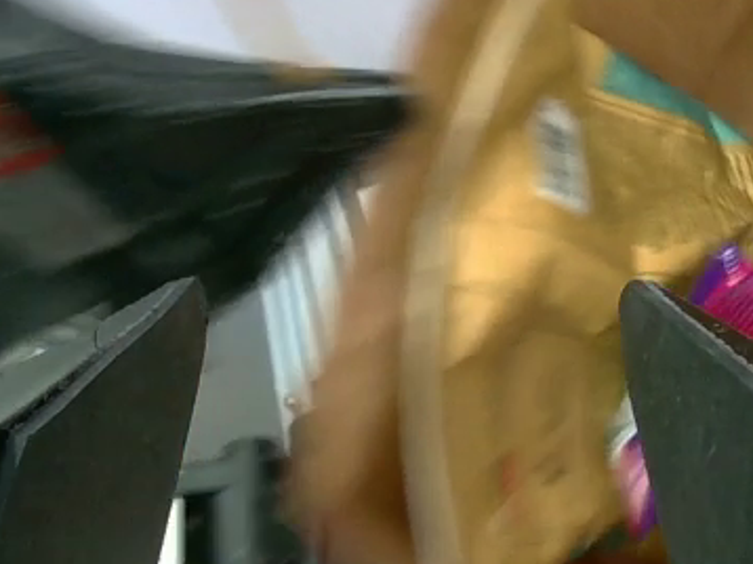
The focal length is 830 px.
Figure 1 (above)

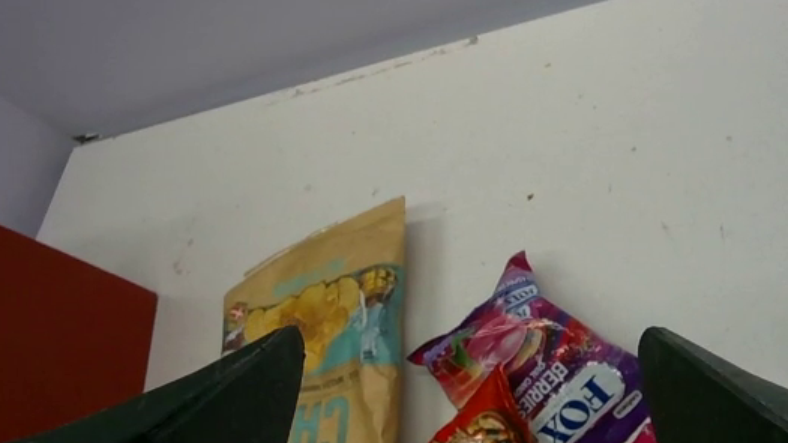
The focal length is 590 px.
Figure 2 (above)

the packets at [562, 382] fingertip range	0.267 metres
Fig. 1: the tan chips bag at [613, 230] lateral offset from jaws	Right 0.072 metres
